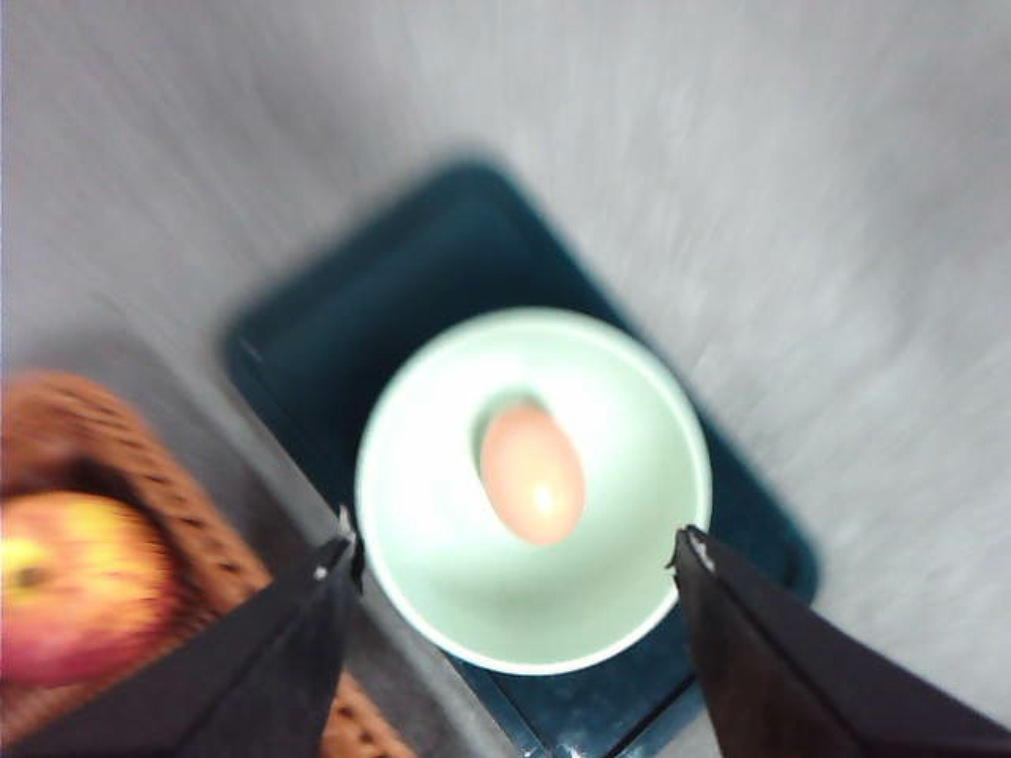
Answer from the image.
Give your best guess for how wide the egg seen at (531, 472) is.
approximately 42 mm
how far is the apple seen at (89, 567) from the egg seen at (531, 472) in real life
approximately 163 mm
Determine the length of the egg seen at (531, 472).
approximately 62 mm
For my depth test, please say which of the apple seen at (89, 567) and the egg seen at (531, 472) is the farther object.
the egg
